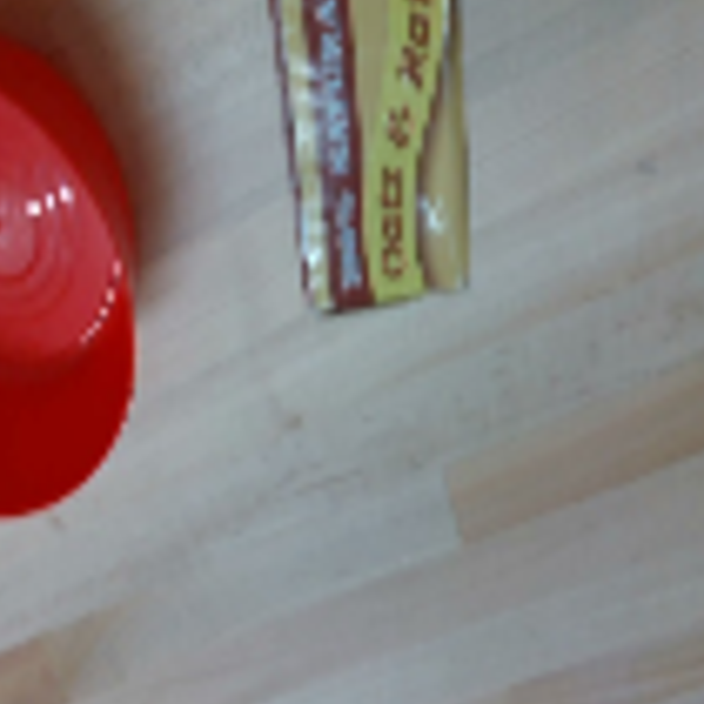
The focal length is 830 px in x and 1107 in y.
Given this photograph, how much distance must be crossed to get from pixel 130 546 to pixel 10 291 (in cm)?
10.2

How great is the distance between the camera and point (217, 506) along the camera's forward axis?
0.358m

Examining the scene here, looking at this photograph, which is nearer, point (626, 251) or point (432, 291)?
point (432, 291)

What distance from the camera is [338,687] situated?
1.325ft

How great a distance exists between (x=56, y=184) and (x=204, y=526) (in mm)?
128

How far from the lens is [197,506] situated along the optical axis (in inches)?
14.09

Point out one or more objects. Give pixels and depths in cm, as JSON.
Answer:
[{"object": "snack bar packet", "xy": [378, 117], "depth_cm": 16.8}, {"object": "smooth red bowl", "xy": [16, 284], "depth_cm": 31.2}]

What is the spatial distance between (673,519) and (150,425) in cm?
22.5

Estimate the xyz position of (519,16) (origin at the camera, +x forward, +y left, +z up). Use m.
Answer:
(0.272, -0.055, 0.082)

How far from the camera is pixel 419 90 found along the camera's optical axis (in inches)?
6.57

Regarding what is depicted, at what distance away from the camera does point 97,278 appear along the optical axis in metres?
0.310

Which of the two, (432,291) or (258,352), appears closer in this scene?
(432,291)

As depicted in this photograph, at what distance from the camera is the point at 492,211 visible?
0.300 m

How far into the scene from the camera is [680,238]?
0.304m

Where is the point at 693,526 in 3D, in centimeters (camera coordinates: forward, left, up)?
(36.1, -14.9, -5.7)

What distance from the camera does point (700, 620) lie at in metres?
0.384

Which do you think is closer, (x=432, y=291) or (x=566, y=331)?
(x=432, y=291)

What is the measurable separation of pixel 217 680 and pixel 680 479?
8.81 inches
